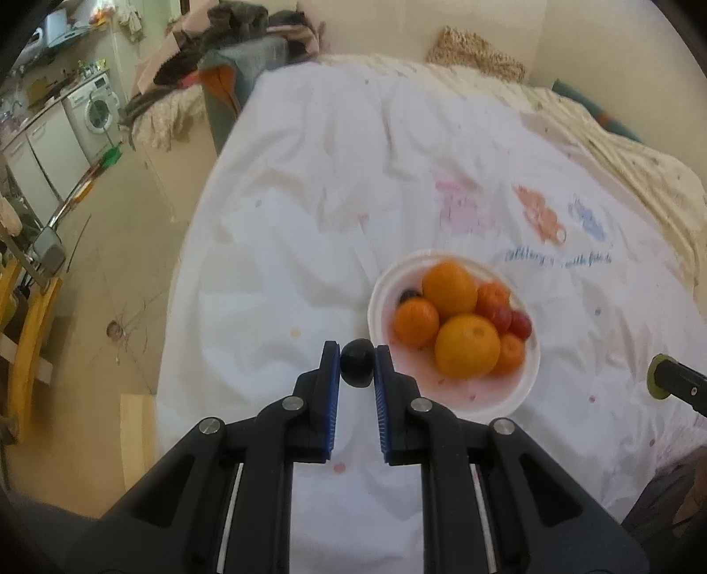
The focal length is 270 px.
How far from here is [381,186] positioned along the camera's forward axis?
1.227 feet

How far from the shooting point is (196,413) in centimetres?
19.9

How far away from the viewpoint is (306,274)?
276mm

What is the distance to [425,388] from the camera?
0.769ft

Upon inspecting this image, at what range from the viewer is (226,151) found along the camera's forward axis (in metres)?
0.34

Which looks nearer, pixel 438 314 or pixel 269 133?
pixel 438 314

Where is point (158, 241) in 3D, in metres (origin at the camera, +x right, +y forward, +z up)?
(-0.839, 0.933, 0.181)

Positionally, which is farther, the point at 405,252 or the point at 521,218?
the point at 521,218

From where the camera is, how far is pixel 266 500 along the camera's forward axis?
0.04 m

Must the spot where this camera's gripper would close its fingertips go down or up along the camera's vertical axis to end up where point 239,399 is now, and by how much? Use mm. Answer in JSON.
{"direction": "down", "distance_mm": 61}

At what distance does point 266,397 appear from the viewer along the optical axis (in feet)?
0.66

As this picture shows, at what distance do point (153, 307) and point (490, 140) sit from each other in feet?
3.76

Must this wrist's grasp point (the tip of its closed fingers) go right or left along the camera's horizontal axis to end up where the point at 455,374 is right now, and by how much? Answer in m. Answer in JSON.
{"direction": "right", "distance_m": 0.088}

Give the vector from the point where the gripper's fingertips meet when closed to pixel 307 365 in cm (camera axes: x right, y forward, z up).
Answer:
(-4.2, 9.7, -3.7)

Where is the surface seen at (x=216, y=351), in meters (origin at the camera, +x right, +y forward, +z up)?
(-0.127, 0.220, -0.062)

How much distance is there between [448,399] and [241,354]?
0.19 metres

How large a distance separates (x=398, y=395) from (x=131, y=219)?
1.54 m

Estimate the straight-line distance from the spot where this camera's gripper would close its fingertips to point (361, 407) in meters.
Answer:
0.11

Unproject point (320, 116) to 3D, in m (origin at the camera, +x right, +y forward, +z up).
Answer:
(-0.070, 0.464, 0.330)

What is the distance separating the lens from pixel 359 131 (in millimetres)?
451

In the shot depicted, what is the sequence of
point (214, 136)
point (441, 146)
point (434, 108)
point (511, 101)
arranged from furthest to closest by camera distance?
point (511, 101)
point (434, 108)
point (441, 146)
point (214, 136)

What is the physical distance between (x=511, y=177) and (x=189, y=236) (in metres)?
0.56

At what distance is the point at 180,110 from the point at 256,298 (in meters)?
0.60

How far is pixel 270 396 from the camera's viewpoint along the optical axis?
20.4cm

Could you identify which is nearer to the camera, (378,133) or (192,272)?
(192,272)

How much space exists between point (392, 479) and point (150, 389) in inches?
32.31

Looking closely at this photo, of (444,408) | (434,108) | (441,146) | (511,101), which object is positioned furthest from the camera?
(511,101)
